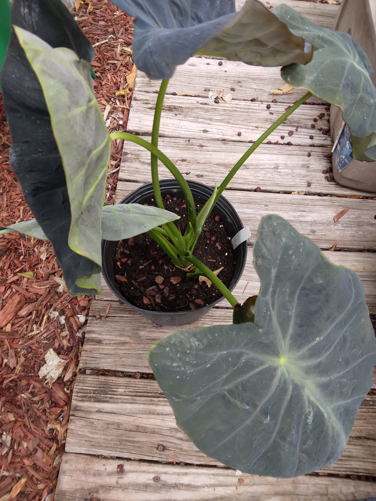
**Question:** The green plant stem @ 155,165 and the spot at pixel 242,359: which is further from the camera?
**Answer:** the green plant stem @ 155,165

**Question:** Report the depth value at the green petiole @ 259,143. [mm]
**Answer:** around 576 mm

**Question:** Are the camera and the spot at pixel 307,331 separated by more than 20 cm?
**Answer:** yes

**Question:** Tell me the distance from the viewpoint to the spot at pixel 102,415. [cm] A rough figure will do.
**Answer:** around 76 cm

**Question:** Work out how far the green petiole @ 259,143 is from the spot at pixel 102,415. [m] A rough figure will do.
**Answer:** around 0.58 m

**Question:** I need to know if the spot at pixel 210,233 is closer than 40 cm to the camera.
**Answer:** no

